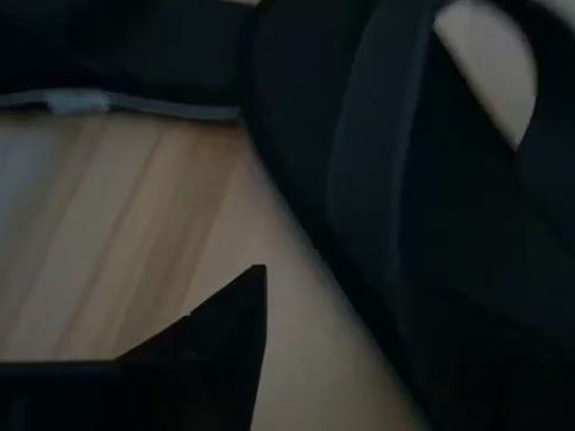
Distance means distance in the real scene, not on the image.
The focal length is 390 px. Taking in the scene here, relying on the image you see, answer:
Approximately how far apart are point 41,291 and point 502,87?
0.260 m

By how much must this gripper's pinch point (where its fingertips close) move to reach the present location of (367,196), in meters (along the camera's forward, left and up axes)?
(0.025, -0.015, 0.027)

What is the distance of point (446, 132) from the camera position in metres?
0.168

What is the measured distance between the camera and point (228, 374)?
67 mm

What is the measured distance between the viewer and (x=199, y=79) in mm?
217

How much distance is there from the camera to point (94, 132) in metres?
0.238

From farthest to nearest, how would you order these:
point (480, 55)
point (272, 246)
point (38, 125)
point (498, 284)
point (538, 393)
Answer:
point (38, 125), point (480, 55), point (272, 246), point (498, 284), point (538, 393)

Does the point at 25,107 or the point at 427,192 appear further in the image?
the point at 25,107

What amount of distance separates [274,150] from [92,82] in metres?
0.132

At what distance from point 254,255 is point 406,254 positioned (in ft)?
0.235

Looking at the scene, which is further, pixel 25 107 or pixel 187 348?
pixel 25 107

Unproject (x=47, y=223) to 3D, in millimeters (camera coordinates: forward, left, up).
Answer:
(213, 131, -4)

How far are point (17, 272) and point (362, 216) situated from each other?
18.1cm

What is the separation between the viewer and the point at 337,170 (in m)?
0.142

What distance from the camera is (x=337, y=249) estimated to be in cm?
14.9

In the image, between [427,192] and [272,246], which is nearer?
[427,192]

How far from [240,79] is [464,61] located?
0.125 metres

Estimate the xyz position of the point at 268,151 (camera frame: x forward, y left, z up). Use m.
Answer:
(0.175, 0.008, 0.029)

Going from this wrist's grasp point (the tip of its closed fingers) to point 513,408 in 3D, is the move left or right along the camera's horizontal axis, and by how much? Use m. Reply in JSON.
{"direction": "right", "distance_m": 0.021}

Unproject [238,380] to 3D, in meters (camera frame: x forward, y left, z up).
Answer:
(0.074, 0.009, -0.031)

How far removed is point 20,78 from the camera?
233mm

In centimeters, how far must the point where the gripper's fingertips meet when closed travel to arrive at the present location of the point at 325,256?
5.3

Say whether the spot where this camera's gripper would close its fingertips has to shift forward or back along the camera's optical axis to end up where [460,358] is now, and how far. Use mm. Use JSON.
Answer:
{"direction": "back", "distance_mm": 39}

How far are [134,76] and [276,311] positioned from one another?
6.16 inches

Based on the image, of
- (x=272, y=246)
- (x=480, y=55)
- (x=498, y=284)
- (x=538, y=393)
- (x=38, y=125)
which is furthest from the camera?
(x=38, y=125)

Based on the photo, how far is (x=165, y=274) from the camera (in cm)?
18.7

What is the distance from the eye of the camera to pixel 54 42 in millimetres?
230
